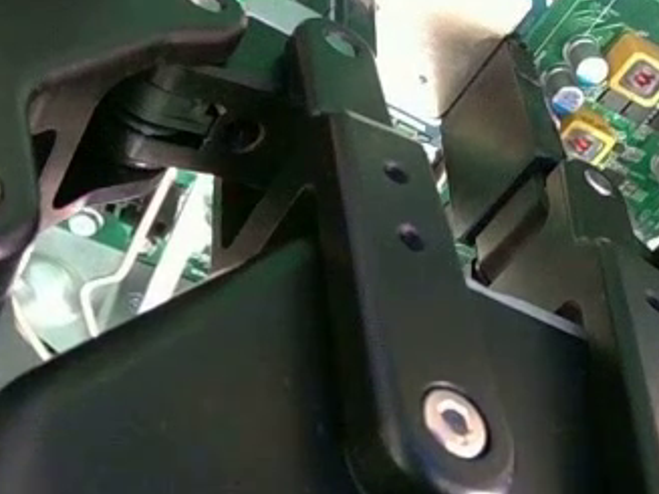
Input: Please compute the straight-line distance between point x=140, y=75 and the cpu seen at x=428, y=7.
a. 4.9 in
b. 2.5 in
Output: b
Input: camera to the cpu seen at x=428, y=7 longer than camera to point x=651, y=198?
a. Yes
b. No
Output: b
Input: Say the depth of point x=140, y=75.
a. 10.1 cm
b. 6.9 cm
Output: a
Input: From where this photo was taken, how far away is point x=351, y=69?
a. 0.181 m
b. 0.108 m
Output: b
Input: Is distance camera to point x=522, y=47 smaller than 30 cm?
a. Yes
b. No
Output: a
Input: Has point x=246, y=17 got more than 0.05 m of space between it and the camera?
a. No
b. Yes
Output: b
